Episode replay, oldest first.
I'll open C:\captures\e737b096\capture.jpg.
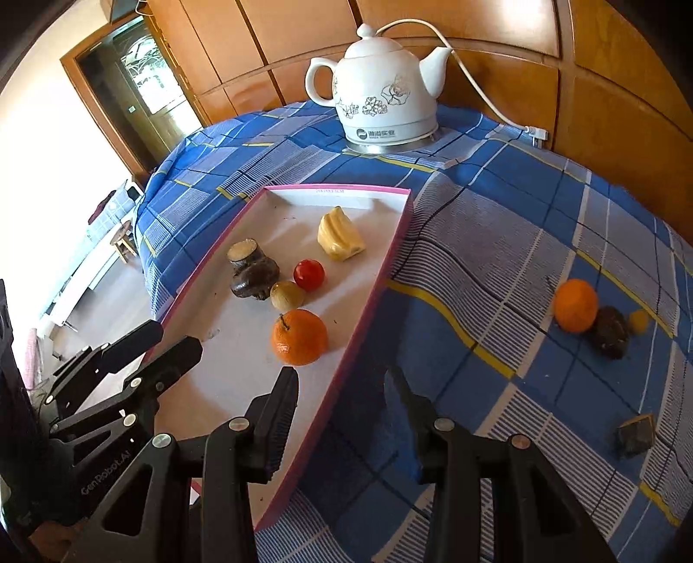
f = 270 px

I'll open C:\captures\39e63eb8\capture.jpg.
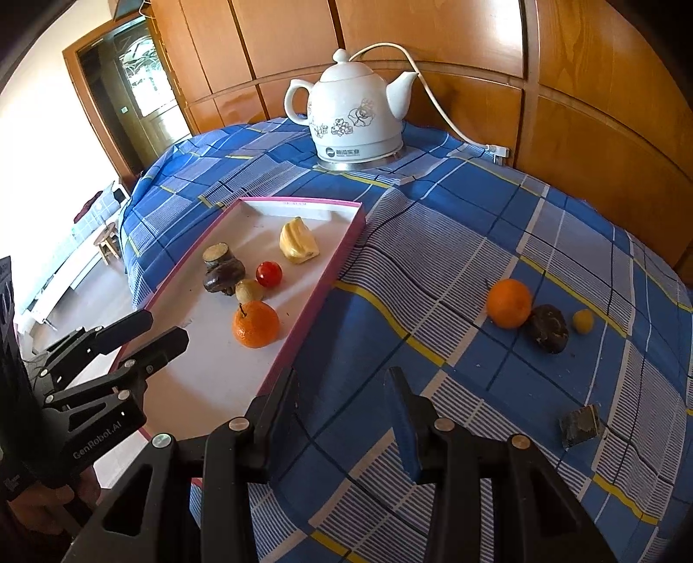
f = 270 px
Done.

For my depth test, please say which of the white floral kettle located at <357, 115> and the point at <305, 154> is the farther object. The point at <305, 154>.
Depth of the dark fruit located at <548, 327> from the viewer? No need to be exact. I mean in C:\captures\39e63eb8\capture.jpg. Somewhere near 17 centimeters.
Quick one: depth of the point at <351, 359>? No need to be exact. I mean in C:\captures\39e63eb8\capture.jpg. It's about 19 centimeters away.
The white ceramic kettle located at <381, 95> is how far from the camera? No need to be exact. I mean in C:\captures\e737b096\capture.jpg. Looks like 26 centimeters.
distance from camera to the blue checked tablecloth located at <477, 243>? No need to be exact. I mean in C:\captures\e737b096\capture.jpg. Estimated at 21 centimeters.
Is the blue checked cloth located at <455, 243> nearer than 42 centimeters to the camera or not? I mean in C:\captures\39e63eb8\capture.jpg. yes
